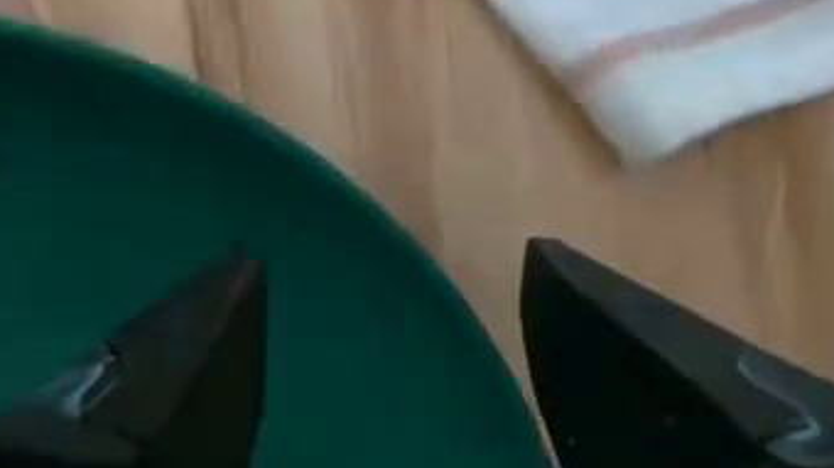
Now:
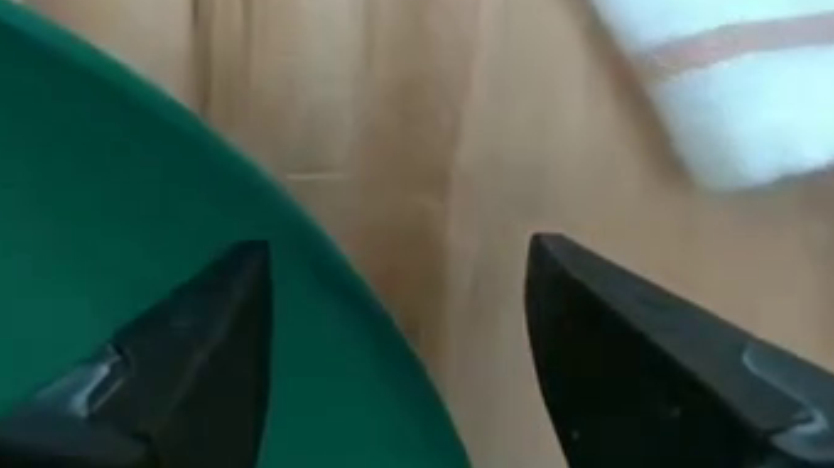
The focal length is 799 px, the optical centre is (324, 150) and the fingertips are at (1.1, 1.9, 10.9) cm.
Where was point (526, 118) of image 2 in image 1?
[482, 138]
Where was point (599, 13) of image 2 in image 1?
[527, 45]
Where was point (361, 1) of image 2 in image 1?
[336, 65]
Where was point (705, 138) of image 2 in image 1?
[625, 122]
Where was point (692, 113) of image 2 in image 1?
[613, 105]
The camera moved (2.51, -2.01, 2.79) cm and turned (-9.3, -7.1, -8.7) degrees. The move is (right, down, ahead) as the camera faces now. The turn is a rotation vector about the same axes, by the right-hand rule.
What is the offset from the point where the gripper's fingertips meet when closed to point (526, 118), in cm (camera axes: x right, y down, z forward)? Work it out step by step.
Match in image 1: (482, 138)
Lens distortion: small
Corrected for the turn = (482, 138) rotated by (9.3, 7.1, 8.7) degrees = (601, 38)
Parallax in y = 38 − 118 = -80 px
Pixels from centre = 38 − 150 = -112 px
Depth = (focal length × move down − pixels from centre × move ahead) ÷ parallax = (799 × (-2.01) − (-112) × 2.79) ÷ (-80) = (-1605.99 − (-312.48)) ÷ (-80) = -1293.51 ÷ (-80) = 16.2 cm
Right of the camera = (x − centre x) × depth ÷ focal length = (526 − 324) × 16.2 ÷ 799 = 4.1 cm
Down from the camera = (y − centre y) × depth ÷ focal length = (118 − 150) × 16.2 ÷ 799 = -0.6 cm
Offset = (right, down, depth) − fingertips = (4.1, -0.6, 16.2) − (1.1, 1.9, 10.9) = (3.0, -2.5, 5.3) cm
Between the fingers? no
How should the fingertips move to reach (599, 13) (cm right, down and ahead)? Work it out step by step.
Match in image 1: (527, 45)
Lens distortion: small
Corrected for the turn = (527, 45) rotated by (9.3, 7.1, 8.7) degrees = (670, -55)
Parallax in x = 670 − 599 = 71 px
Pixels from centre = 670 − 324 = 346 px
Depth = (focal length × move right − pixels from centre × move ahead) ÷ parallax = (799 × 2.51 − 346 × 2.79) ÷ 71 = (2005.49 − 965.34) ÷ 71 = 1040.15 ÷ 71 = 14.7 cm
Right of the camera = (x − centre x) × depth ÷ focal length = (599 − 324) × 14.7 ÷ 799 = 5.1 cm
Down from the camera = (y − centre y) × depth ÷ focal length = (13 − 150) × 14.7 ÷ 799 = -2.5 cm
Offset = (right, down, depth) − fingertips = (5.1, -2.5, 14.7) − (1.1, 1.9, 10.9) = (4.0, -4.4, 3.8) cm
Between the fingers? no
